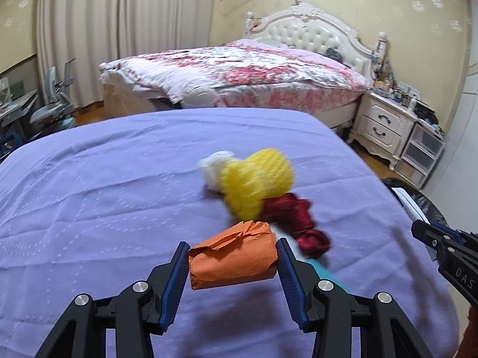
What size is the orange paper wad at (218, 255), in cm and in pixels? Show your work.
Physical span ≈ 4.7 cm
Edges: (188, 260), (275, 247)
Apparent span = √((275 - 188)² + (260 - 247)²) = 88 px
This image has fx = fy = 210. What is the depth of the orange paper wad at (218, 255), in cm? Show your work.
Distance = focal length × physical span / apparent span = 210 × 4.7 / 88 = 11.2 cm
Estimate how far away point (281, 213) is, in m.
0.173
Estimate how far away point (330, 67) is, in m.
1.307
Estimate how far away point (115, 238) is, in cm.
16.6
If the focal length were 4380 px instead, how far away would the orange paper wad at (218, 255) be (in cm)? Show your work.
Distance = focal length × physical span / apparent span = 4380 × 4.7 / 88 = 233.9 cm
